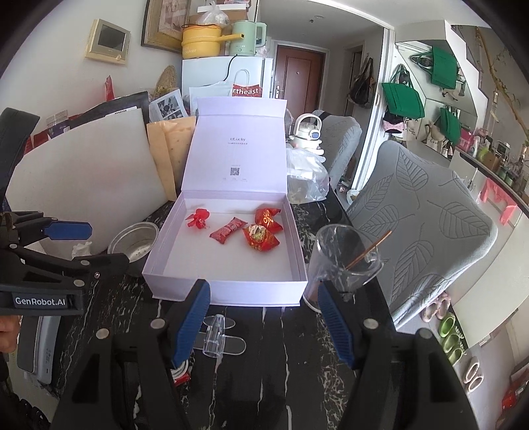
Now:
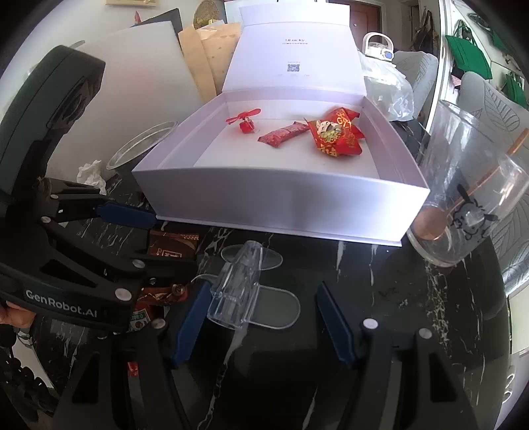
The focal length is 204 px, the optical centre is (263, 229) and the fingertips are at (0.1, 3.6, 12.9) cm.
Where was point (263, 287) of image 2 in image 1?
[227, 337]
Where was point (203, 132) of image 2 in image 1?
[172, 232]
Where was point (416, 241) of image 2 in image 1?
[308, 302]
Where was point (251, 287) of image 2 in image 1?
[221, 336]
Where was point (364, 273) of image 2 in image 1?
[278, 322]
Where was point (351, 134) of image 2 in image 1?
[271, 235]
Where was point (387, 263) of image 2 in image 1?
[291, 315]
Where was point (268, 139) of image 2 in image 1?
[217, 237]
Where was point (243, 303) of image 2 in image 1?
[219, 343]
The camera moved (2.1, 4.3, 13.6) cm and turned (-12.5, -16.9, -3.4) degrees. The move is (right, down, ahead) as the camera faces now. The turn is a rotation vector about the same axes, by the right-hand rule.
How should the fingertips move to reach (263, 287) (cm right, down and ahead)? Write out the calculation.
Same point in image 1: (227, 337)
Lens distortion: too large to triangulate
Depth ≈ 13.2 cm
Right of the camera = (x - centre x) * depth / focal length = (263 - 263) * 13.2 / 204 = 0.0 cm
Down from the camera = (y - centre y) * depth / focal length = (287 - 229) * 13.2 / 204 = 3.8 cm
From the fingertips = (right, down, depth) - fingertips = (0.0, 3.8, 13.2) - (0.1, 3.6, 12.9) = (-0.1, 0.2, 0.3) cm
Between the fingers? yes
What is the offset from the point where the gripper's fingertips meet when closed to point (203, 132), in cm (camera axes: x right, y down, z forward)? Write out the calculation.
Same point in image 1: (172, 232)
Lens distortion: too large to triangulate
Depth ≈ 23.4 cm
Right of the camera ≈ -7.7 cm
Down from the camera ≈ -12.4 cm
From the fingertips = (right, down, depth) - fingertips = (-7.7, -12.4, 23.4) - (0.1, 3.6, 12.9) = (-7.8, -16.0, 10.5) cm
Between the fingers? no
